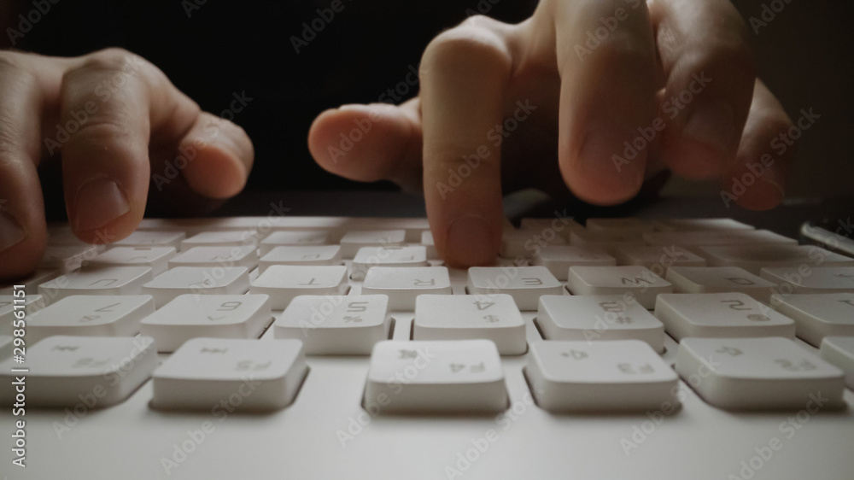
- Determine the length of the keyboard key at (758, 374). I need it in cm.
- 1.6 centimeters
- distance camera the keyboard key at (758, 374)
I need it in cm.
- 5.1 centimeters
